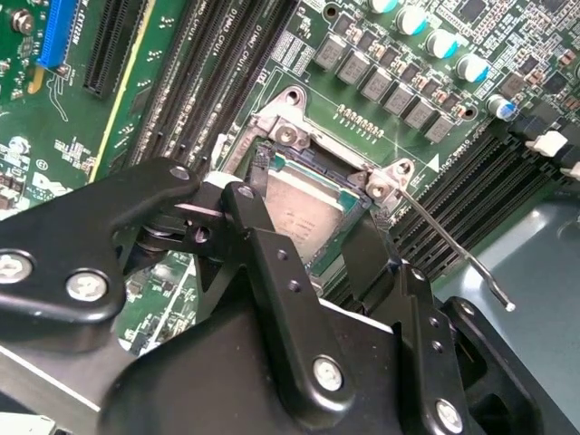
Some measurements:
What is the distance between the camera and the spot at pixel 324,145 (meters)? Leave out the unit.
0.143

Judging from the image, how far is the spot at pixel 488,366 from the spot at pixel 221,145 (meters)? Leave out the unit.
0.122

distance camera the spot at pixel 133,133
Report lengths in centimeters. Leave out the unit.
14.4

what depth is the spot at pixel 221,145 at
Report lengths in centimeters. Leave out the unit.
15.2

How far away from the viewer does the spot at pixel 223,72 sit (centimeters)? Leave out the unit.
13.7

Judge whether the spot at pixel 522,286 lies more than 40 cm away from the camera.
no

